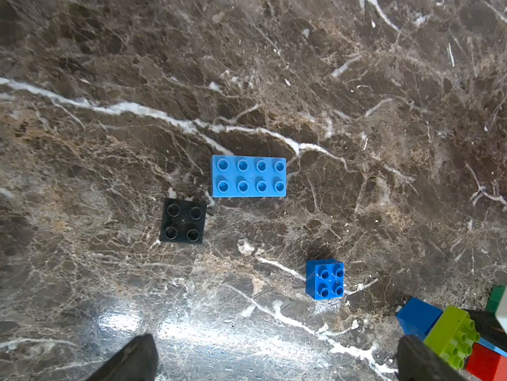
Should the hand be moved left or right to match up with the wider green brick located at (452,336)? right
Sideways, where's the near-black square plastic brick located at (185,214) compared to the fingertips in metres? Use signs: + is right. -0.068
In the direction the gripper is pointing, how far off is the wider green brick located at (452,336) in metres? 0.096
Which way to the blue square brick located at (418,317) from the tool tip, left or right? right
How deep is the blue square brick located at (418,317) relative to the fingertips, in the gripper's pointing direction in metres? 0.132
